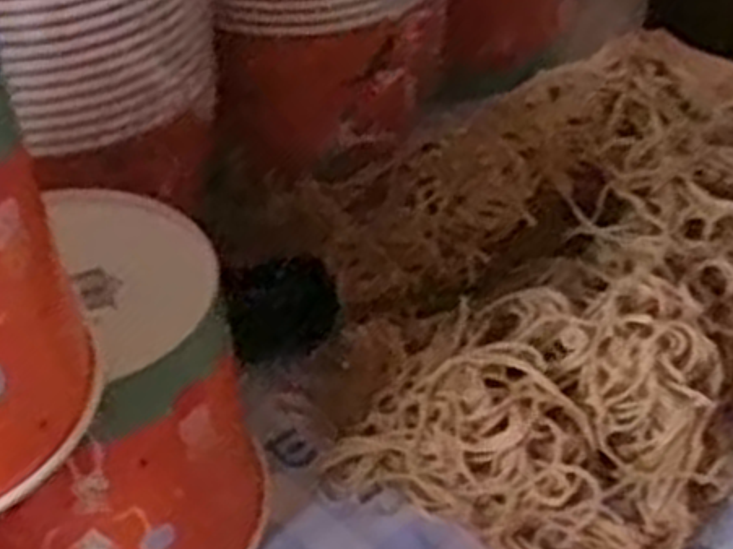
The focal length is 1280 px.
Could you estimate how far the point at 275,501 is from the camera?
597mm

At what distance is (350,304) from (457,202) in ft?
0.255

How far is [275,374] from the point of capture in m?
0.680

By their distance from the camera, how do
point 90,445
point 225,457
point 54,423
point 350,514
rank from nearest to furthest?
point 54,423 → point 90,445 → point 225,457 → point 350,514

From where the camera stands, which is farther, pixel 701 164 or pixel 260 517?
pixel 701 164

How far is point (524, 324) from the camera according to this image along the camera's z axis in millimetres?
635

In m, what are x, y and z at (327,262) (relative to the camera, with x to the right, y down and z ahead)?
(-0.022, -0.007, 0.708)

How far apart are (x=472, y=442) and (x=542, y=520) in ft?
0.152

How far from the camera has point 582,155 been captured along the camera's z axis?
0.713 metres

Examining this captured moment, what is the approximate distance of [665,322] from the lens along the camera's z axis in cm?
62.1

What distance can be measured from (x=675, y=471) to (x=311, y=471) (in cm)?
16.5

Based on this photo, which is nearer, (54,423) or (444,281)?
(54,423)

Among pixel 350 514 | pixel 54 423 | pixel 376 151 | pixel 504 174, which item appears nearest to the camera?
pixel 54 423

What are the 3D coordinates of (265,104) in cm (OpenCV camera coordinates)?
(-5.8, -9.7, 73.2)

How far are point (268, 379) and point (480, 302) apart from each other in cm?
11.7

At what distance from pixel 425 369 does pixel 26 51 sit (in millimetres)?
239

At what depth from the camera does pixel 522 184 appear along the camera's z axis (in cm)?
67.7

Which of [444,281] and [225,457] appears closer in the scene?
[225,457]

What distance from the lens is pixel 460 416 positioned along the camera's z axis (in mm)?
589

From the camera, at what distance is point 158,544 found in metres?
0.525

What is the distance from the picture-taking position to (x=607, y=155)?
71.6 cm

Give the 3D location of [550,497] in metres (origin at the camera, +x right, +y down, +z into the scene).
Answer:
(0.080, 0.099, 0.584)

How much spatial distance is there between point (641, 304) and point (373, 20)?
20.9cm
